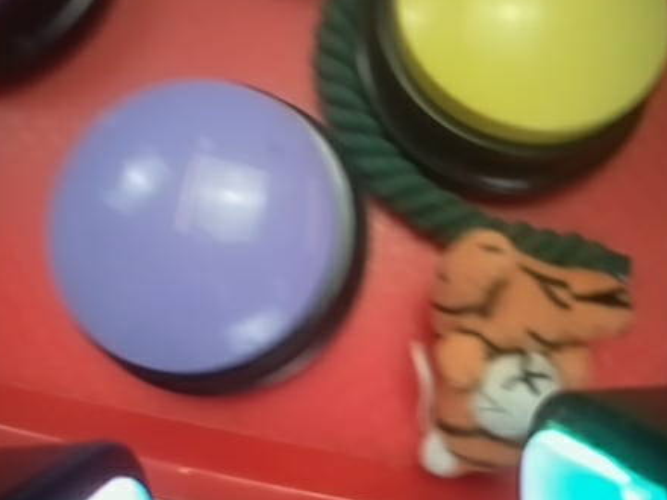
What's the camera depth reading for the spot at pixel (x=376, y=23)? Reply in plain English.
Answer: It's about 13.3 cm away.
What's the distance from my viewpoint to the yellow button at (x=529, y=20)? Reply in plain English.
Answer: Roughly 11.8 cm.
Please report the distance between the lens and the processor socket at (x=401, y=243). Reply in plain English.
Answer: This photo doesn't show any processor socket.
